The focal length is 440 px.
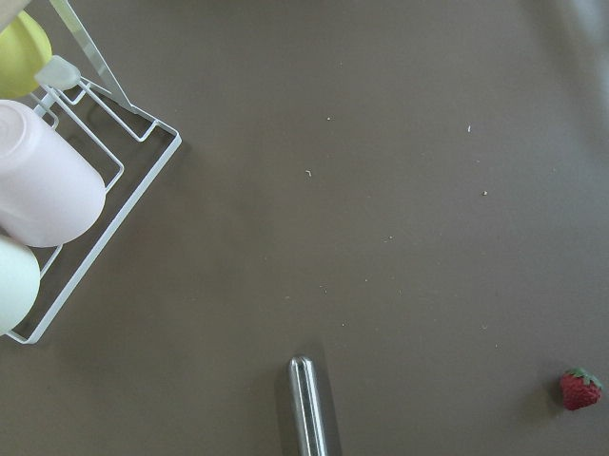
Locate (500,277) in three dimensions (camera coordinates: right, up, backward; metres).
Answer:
(0.186, -0.045, -0.422)

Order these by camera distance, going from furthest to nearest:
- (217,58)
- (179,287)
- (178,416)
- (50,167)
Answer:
1. (217,58)
2. (179,287)
3. (178,416)
4. (50,167)

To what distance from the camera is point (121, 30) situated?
461mm

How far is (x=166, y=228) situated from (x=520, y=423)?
1.192 ft

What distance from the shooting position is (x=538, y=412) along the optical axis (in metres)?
0.39

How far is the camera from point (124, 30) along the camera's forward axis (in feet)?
1.51

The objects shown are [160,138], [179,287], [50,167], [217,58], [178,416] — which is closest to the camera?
[50,167]

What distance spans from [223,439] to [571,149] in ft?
1.46

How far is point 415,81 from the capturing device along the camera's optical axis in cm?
47.1

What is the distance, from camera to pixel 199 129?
1.438 ft

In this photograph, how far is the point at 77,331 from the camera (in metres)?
0.38

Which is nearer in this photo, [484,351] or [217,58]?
[484,351]

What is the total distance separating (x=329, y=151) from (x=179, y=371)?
0.25 metres

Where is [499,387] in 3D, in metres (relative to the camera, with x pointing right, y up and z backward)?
(0.174, -0.140, -0.395)

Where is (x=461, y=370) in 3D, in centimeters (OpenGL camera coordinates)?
(14.1, -12.5, -39.7)

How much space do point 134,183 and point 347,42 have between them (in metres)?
0.27

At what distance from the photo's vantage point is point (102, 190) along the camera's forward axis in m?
0.33

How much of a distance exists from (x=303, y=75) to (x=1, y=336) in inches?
14.64

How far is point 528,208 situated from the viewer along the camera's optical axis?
1.452 ft

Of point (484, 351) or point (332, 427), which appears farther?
point (484, 351)

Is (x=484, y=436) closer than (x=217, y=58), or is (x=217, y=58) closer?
(x=484, y=436)

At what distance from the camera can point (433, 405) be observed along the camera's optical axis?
0.39m

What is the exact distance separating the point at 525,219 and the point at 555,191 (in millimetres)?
47
